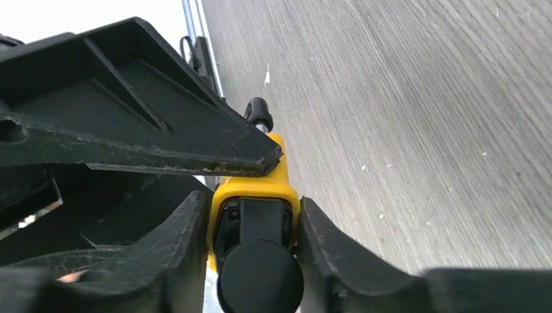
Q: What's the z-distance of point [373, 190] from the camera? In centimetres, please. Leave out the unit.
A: 25.6
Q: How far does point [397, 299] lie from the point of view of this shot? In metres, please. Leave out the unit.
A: 0.045
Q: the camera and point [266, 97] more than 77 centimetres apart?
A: no
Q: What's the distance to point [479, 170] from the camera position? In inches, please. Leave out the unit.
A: 7.6
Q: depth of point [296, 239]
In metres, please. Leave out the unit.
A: 0.130
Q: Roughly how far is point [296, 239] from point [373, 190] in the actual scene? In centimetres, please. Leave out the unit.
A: 13.8
